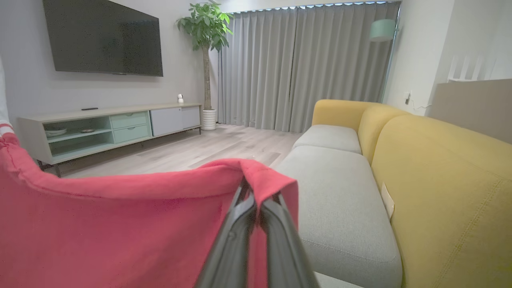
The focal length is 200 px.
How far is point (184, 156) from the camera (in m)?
2.286
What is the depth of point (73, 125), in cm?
180.4
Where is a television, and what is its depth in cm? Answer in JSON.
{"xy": [104, 40], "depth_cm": 194.7}
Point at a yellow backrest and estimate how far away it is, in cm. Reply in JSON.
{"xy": [447, 179], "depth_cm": 49.6}
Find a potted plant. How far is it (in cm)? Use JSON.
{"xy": [206, 24], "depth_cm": 286.8}
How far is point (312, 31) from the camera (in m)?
3.174
